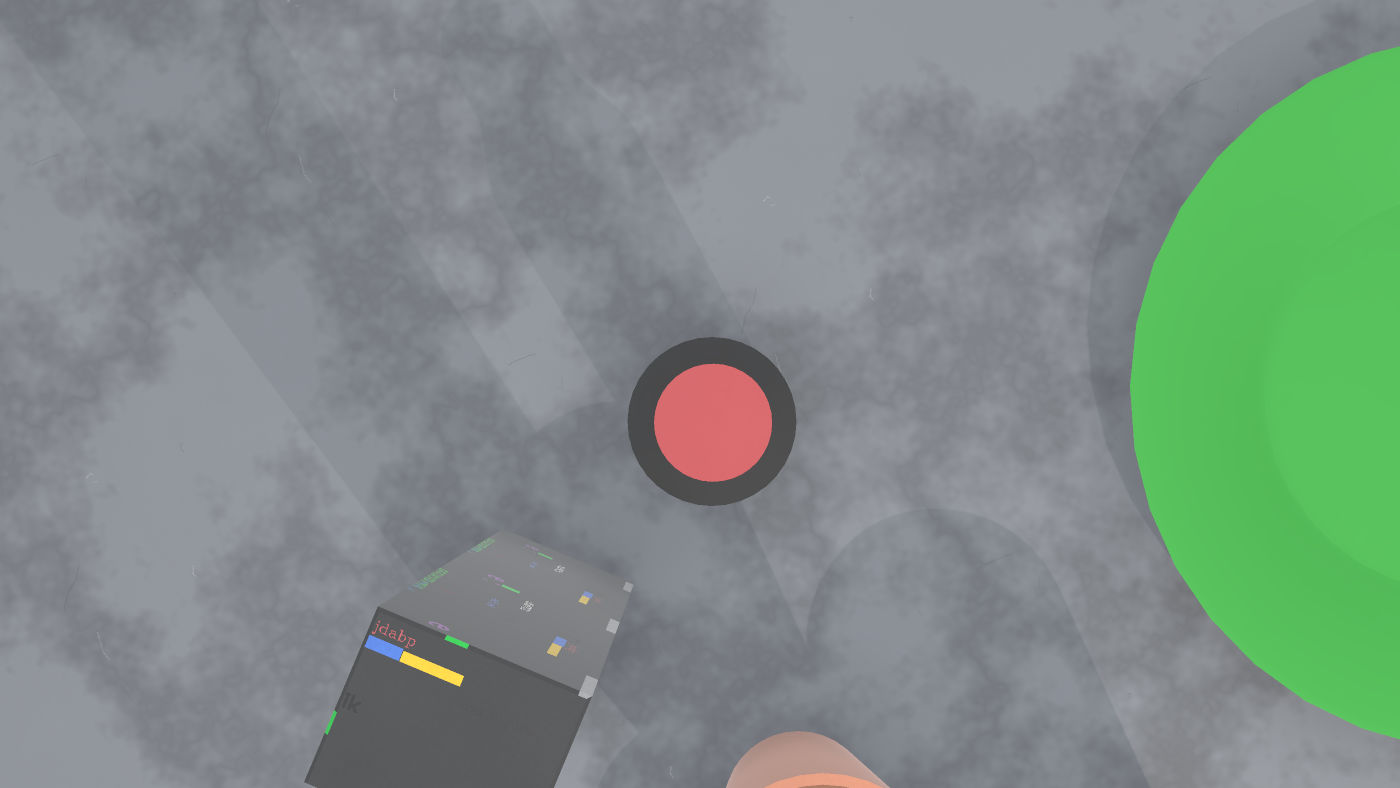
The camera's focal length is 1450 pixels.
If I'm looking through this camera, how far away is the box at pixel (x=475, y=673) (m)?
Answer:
0.287 metres
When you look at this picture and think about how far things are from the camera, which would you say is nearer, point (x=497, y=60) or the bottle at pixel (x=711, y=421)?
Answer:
The bottle at pixel (x=711, y=421)
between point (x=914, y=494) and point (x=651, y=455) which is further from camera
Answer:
Point (x=914, y=494)
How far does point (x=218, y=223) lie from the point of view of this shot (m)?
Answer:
0.474 metres
